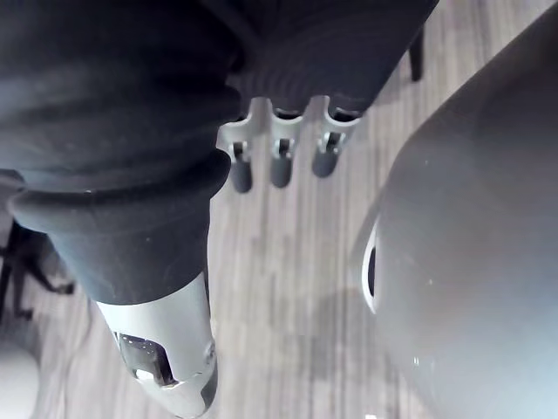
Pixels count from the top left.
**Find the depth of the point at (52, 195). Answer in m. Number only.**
0.050

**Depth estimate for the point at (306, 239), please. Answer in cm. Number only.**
62.9

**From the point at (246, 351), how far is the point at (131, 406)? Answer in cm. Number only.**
40.9

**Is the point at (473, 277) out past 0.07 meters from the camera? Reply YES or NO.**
YES

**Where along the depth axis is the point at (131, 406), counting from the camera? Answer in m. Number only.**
0.724

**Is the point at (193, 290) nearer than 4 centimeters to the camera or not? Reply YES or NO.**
NO

